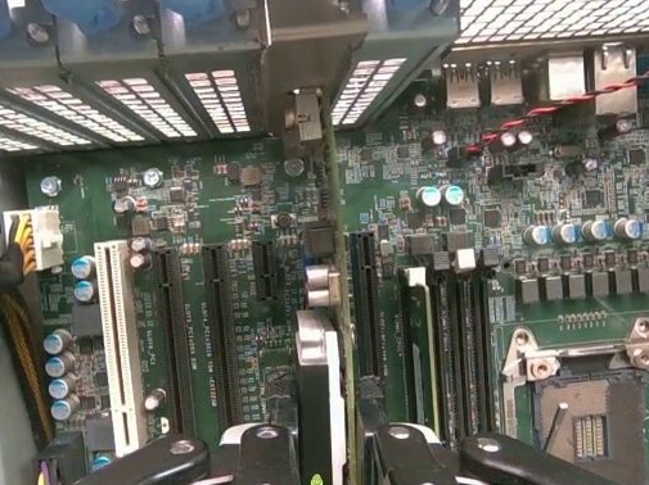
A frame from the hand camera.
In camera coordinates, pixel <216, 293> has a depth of 21.0cm.
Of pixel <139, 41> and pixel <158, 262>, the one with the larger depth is pixel <158, 262>.
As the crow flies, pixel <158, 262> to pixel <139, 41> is 11.9cm.
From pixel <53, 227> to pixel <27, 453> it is 9.2cm.
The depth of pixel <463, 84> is 20.1cm.
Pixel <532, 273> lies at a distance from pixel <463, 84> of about 8.7cm.
